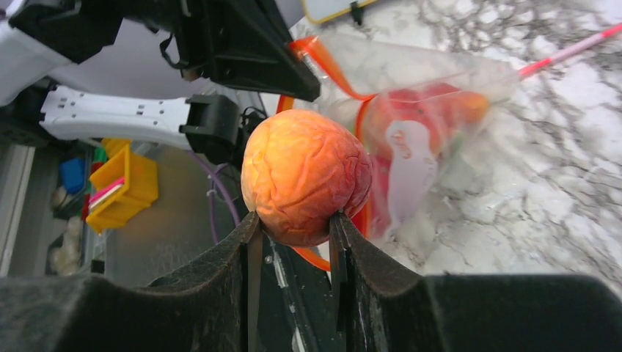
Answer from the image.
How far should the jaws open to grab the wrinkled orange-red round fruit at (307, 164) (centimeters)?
approx. 5.3 cm

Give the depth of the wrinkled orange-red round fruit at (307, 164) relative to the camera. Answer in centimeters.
approx. 12.5 cm

